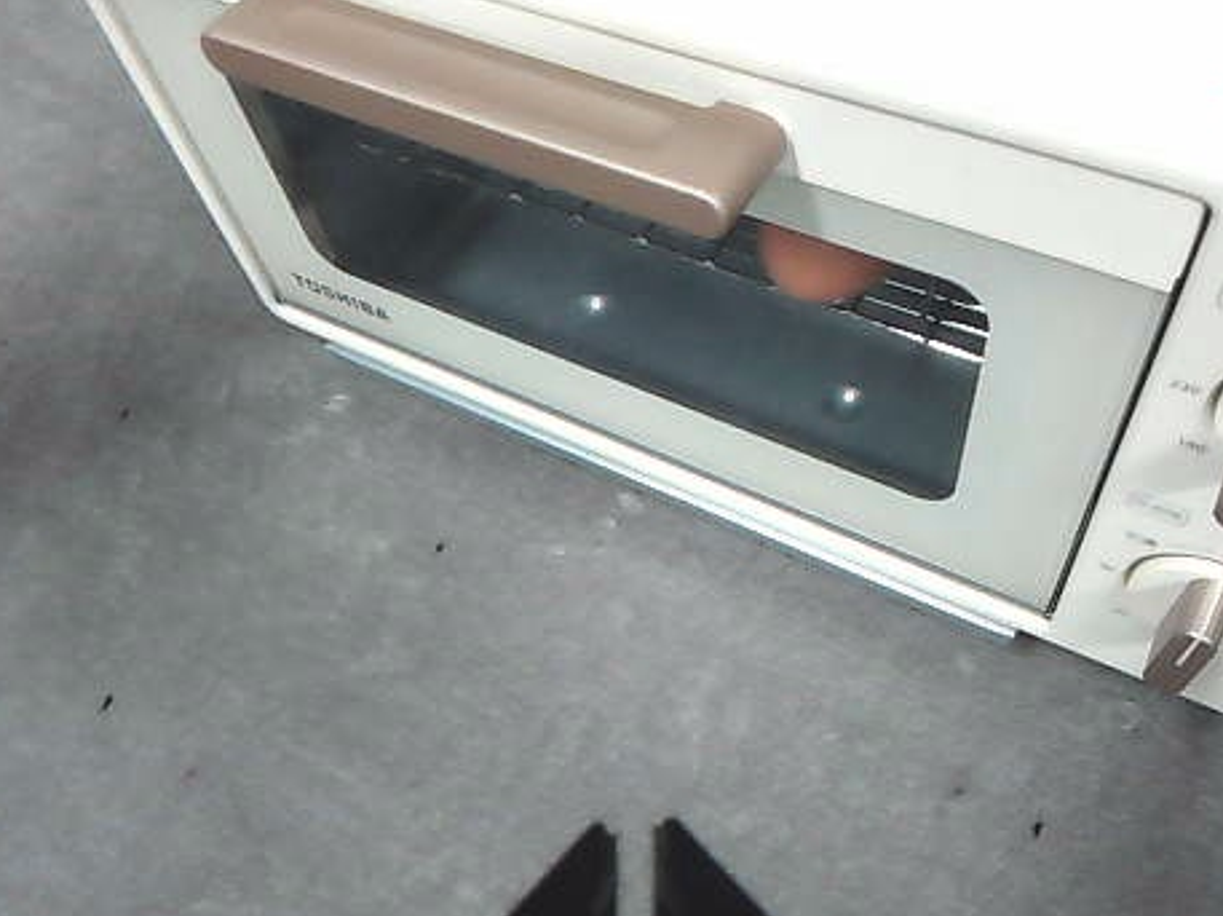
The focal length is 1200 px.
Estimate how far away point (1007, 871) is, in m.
0.34
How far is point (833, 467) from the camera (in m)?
0.34
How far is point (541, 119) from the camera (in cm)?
24.5
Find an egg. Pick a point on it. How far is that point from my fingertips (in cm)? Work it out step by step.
Where the fingertips would meet: at (638, 859), depth: about 12.3 cm
Egg: at (812, 271), depth: about 29.8 cm
Ahead = object depth - fingertip depth = 29.8 - 12.3 = 17.5 cm
Right of the fingertips: about 4.4 cm
Down from the fingertips: about -10.3 cm
Distance = sqrt(ahead^2 + right^2 + down^2) = sqrt(17.5^2 + 4.4^2 + (-10.3)^2) = 20.8 cm
